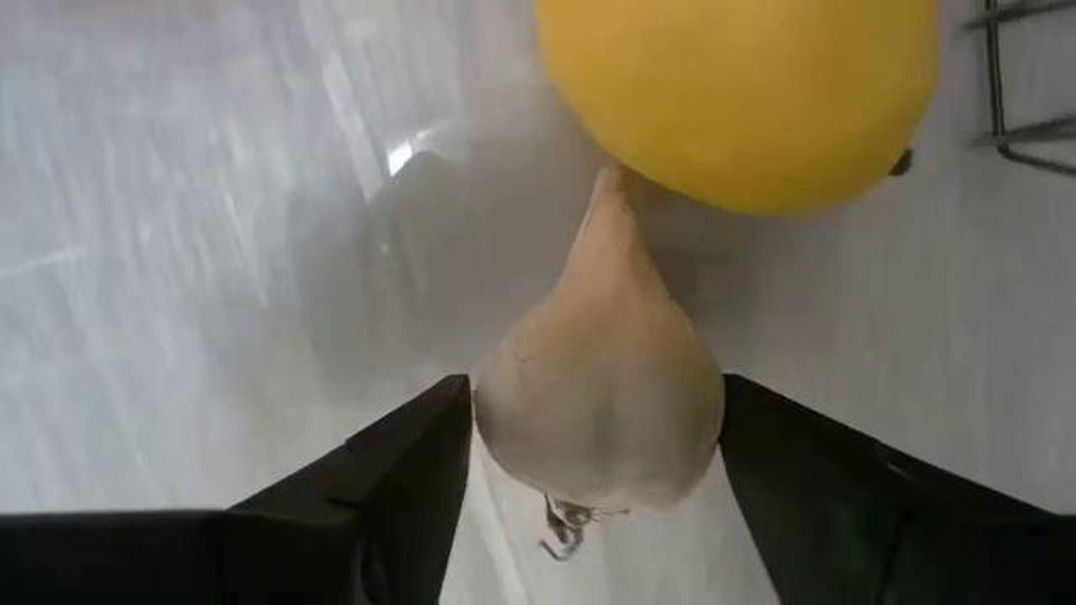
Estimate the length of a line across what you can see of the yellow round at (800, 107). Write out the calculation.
Actual size ≈ 5.6 cm
Endpoints: (574, 107), (925, 107)
Size in the image = 925 - 574 = 351 px
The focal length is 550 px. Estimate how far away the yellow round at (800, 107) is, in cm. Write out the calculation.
Distance = focal length · actual size / size in the image = 550 · 5.6 / 351 = 8.8 cm
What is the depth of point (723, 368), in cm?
13.7
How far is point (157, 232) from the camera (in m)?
0.126
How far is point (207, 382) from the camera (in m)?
0.133
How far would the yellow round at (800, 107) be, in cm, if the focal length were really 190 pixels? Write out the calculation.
Distance = focal length · actual size / size in the image = 190 · 5.6 / 351 = 3.0 cm
